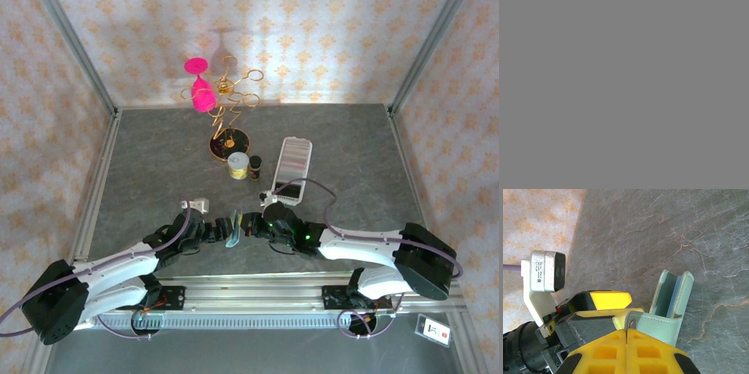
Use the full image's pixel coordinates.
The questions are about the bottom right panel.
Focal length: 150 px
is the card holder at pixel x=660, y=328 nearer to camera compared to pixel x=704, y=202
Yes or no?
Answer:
yes
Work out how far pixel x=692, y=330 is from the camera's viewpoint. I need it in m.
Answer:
~0.181 metres
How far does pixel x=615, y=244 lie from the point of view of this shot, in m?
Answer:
~0.344 metres
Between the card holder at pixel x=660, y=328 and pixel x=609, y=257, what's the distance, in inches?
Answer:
~10.2 inches
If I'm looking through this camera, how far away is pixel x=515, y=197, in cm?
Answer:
~49.8 centimetres
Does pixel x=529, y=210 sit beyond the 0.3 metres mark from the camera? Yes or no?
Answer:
yes
